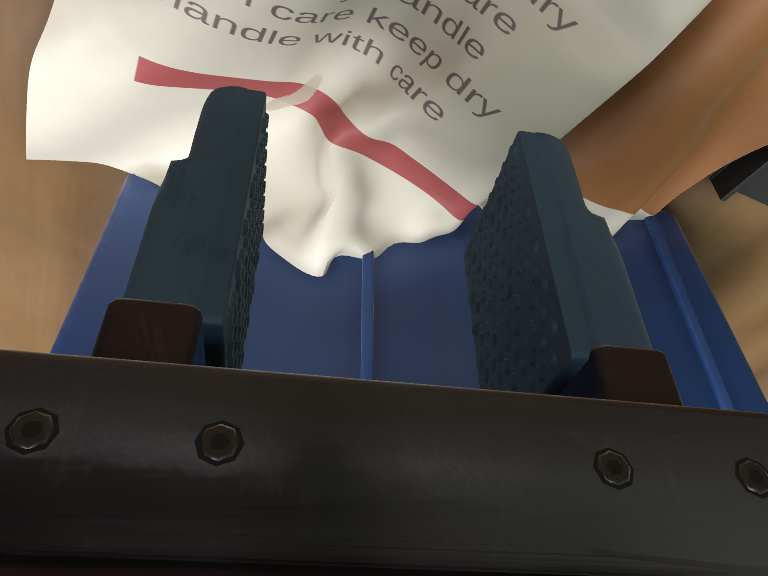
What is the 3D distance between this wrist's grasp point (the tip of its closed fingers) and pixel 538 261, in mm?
42

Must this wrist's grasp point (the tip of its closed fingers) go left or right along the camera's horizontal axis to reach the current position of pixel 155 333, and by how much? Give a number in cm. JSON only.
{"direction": "left", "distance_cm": 2.7}

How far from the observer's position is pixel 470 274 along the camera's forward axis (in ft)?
0.451

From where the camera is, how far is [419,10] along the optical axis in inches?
7.44

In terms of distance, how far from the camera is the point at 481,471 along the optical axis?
0.065 m

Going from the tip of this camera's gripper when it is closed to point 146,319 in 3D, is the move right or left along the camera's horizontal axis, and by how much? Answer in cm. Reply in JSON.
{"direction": "left", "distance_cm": 2.8}

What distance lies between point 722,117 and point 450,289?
0.113 meters

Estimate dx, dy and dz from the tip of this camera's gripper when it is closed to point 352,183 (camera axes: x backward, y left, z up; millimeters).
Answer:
(-76, 10, 13)

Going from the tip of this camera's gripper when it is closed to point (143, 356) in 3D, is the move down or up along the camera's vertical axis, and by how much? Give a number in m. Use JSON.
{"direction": "down", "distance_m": 0.030}

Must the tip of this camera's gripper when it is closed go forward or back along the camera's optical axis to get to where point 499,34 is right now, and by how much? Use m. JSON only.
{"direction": "forward", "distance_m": 0.048}

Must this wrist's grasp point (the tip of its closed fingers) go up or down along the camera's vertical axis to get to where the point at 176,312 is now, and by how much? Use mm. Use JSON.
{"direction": "down", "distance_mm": 25}

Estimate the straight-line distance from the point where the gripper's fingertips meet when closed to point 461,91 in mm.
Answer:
71

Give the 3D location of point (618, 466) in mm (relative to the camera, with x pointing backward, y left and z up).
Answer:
(-68, -26, -20)

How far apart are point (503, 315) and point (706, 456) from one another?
4.7 cm

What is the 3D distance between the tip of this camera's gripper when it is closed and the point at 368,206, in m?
0.087

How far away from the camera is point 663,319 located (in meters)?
0.219

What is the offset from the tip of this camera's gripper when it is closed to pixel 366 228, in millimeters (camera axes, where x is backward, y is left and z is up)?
(-88, 5, -1)

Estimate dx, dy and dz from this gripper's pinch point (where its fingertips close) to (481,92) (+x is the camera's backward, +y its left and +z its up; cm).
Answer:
(-5.5, -3.1, 3.7)

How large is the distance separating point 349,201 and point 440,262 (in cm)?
4.2

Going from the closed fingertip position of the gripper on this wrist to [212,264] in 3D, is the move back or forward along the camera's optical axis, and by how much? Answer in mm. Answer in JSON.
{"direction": "back", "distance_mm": 45}
